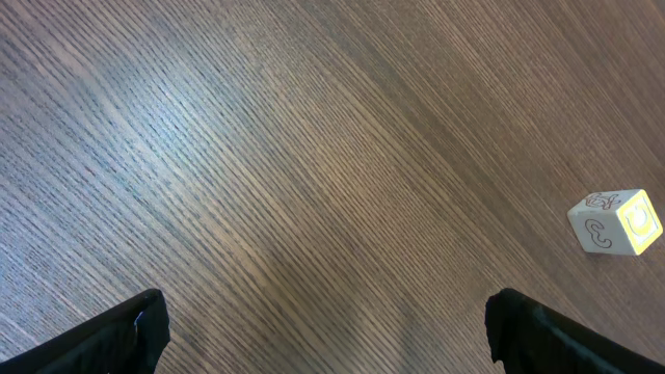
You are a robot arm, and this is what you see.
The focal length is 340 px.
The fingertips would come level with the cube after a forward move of 9.5 centimeters.
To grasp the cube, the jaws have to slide right.
